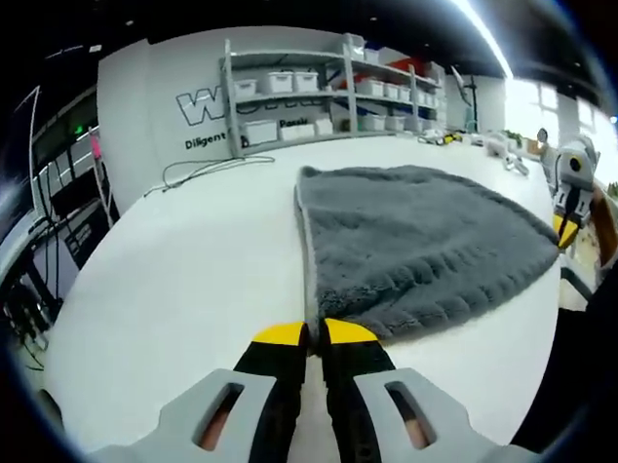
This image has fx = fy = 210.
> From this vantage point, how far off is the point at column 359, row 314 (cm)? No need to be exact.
Roughly 12 centimeters from the viewpoint.
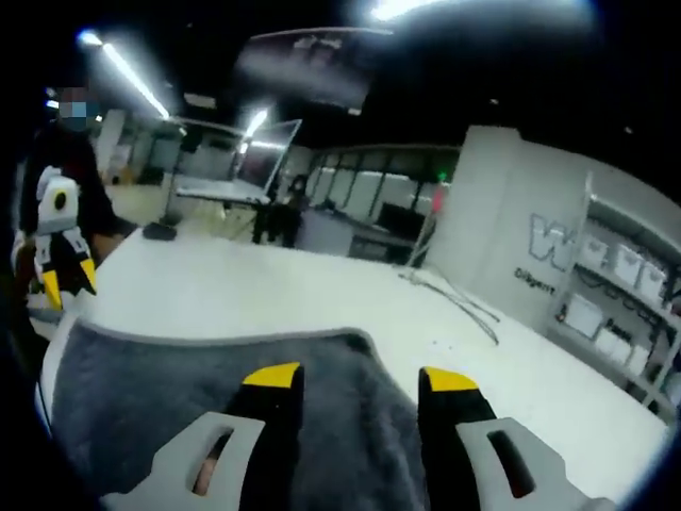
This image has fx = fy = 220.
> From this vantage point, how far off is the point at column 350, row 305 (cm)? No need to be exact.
Roughly 45 centimeters from the viewpoint.
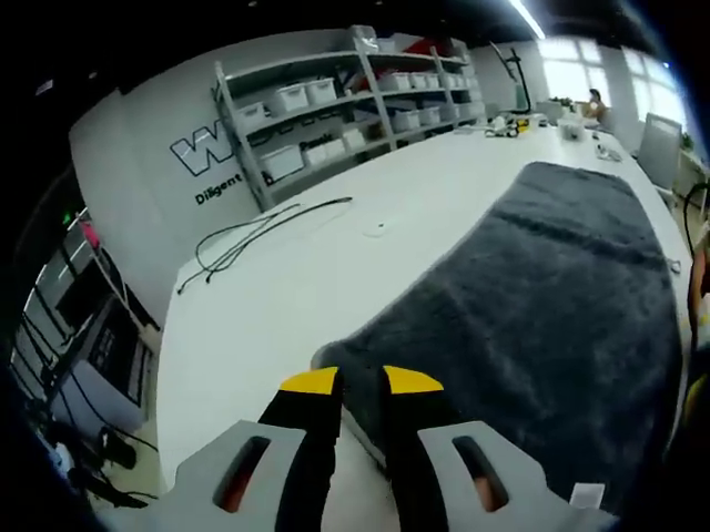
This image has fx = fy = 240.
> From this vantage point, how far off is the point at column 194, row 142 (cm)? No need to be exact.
Roughly 170 centimeters from the viewpoint.
